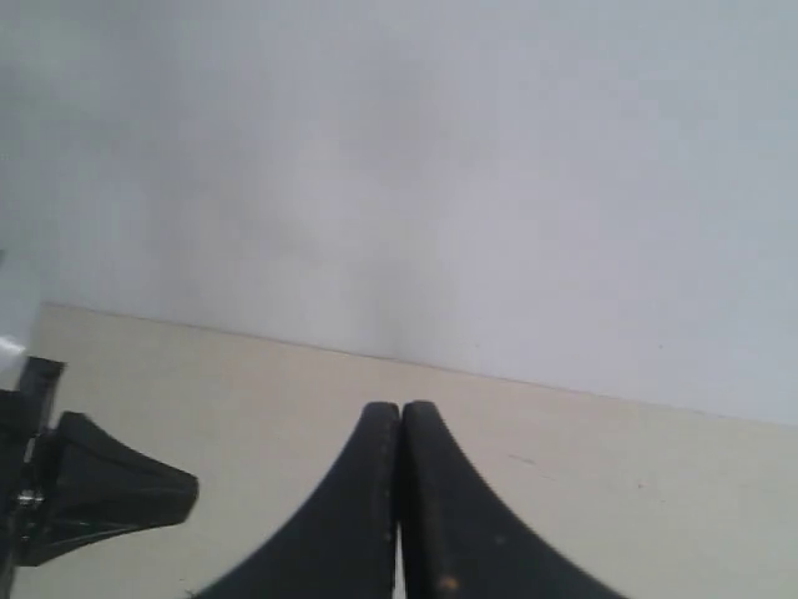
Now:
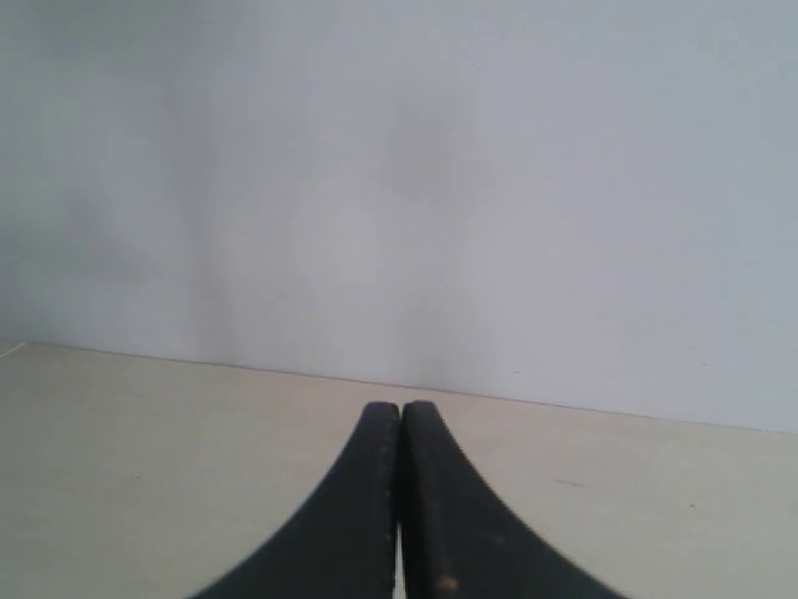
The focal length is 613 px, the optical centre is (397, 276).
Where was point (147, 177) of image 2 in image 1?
[98, 125]
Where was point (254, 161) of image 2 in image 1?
[214, 115]
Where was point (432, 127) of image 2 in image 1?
[402, 91]
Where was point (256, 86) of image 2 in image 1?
[218, 34]
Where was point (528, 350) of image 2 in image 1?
[487, 323]
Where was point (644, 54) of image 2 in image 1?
[622, 28]
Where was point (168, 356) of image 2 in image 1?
[118, 314]
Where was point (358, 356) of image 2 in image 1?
[316, 323]
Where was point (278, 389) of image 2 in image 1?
[232, 354]
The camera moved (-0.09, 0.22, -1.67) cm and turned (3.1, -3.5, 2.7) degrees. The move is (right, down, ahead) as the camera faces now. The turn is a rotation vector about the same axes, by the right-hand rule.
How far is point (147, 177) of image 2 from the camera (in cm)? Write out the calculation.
In image 1: (98, 125)
Lens distortion: small
With the camera's turn undone = (98, 125) rotated by (-3.1, 3.5, -2.7) degrees = (140, 176)
Parallax in x = 140 - 147 = -7 px, too small to triangulate
Estimated depth ≈ 86.4 cm
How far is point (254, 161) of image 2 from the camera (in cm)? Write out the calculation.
In image 1: (214, 115)
Lens distortion: small
With the camera's turn undone = (214, 115) rotated by (-3.1, 3.5, -2.7) degrees = (250, 160)
Parallax in x = 250 - 254 = -4 px, too small to triangulate
Estimated depth ≈ 79.2 cm
